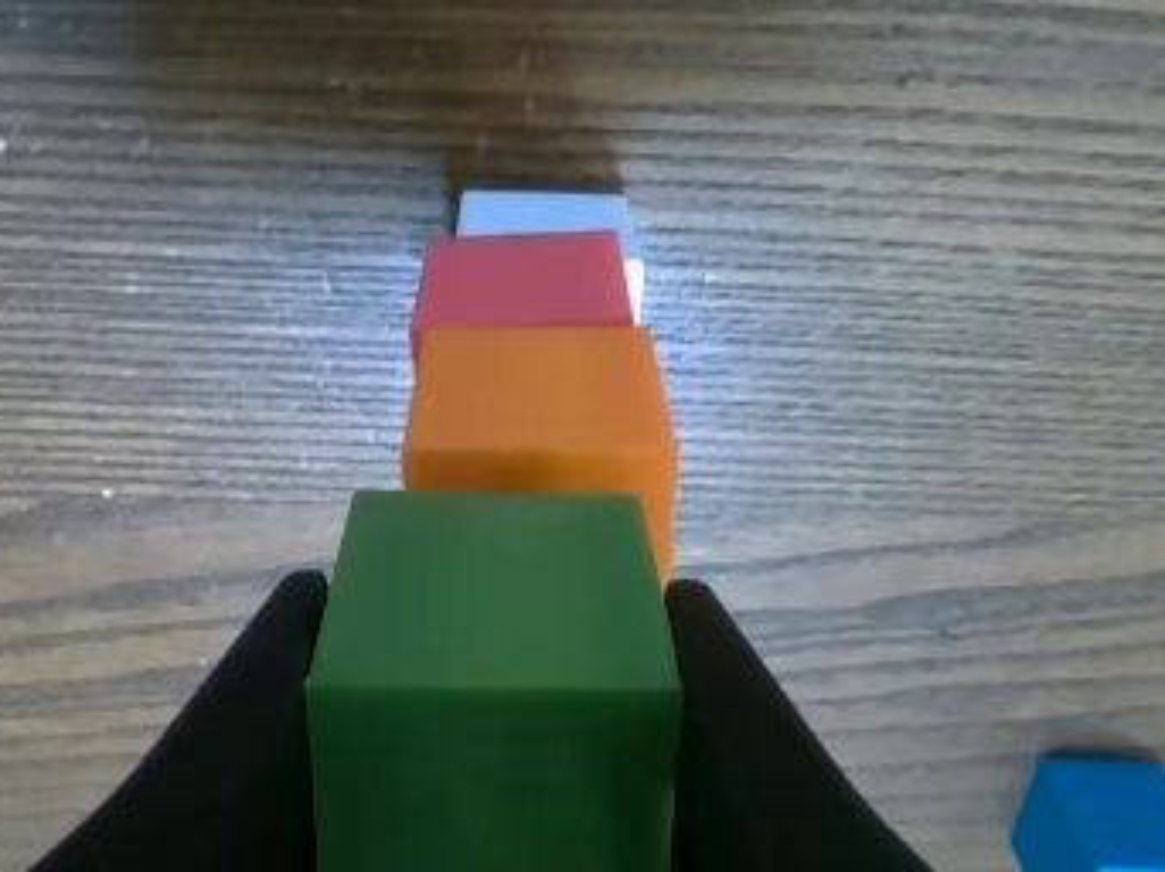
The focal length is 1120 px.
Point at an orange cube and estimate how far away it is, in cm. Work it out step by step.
Position in the image: (546, 410)
Endpoints: (403, 453), (676, 453)
Size in pixels = 676 − 403 = 273 px
Real size ≈ 2.6 cm
Distance from the camera = focal length × real size ÷ size in pixels = 1120 × 2.6 ÷ 273 = 10.7 cm
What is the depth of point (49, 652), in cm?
21.5
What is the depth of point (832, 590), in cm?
20.6
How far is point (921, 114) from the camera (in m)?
0.168
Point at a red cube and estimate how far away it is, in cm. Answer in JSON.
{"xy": [522, 284], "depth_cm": 13.6}
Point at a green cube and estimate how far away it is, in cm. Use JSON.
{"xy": [492, 676], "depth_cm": 7.8}
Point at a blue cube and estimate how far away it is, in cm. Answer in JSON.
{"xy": [1122, 826], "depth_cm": 20.9}
